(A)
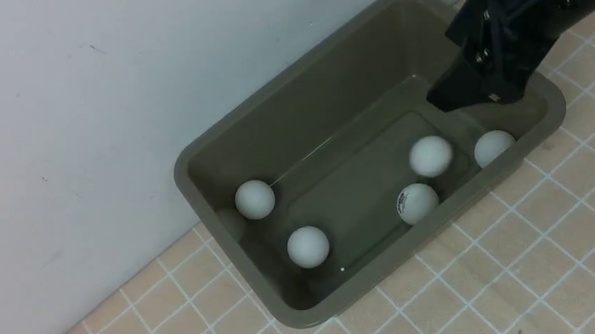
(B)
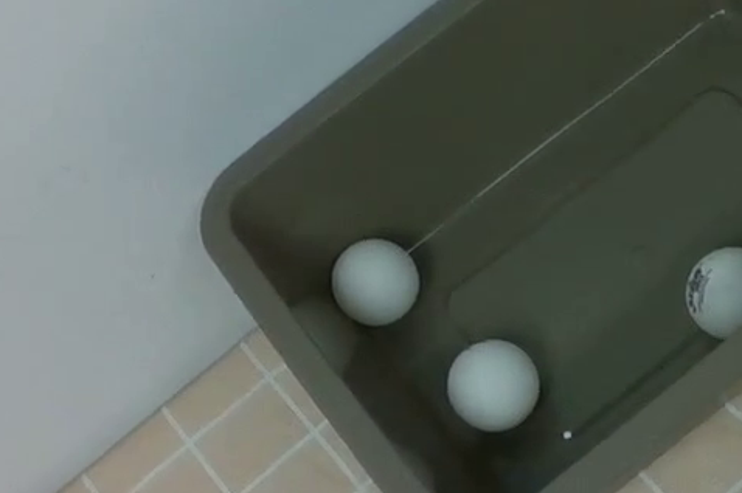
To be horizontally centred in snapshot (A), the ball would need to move left.
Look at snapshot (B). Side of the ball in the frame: right.
